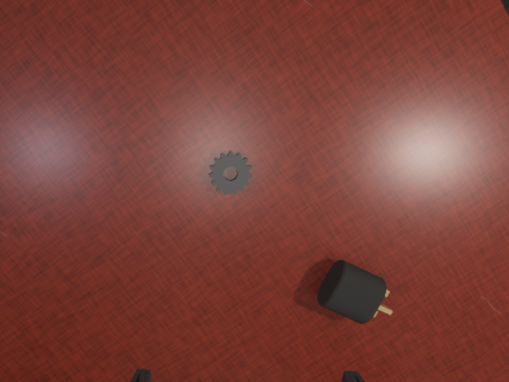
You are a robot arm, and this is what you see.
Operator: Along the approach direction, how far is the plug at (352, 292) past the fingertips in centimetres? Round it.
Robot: 17 cm
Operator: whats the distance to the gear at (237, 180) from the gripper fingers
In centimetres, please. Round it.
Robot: 22 cm
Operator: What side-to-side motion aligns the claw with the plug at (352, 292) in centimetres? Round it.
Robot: right: 11 cm
